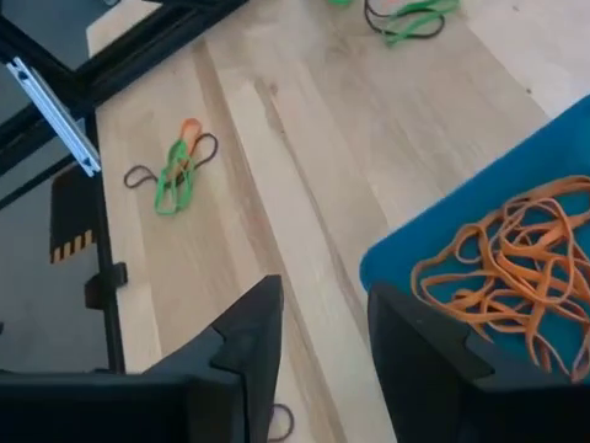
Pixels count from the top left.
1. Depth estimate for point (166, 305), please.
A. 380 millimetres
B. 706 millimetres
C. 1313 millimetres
A
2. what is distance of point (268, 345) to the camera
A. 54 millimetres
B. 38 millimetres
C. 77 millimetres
C
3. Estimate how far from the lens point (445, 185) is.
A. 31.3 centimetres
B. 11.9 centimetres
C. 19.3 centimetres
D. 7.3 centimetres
A
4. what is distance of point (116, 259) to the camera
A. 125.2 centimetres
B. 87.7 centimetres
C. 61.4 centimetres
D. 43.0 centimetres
D
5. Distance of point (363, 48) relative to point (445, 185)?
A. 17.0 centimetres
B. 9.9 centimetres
A
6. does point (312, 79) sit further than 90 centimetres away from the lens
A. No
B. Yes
A
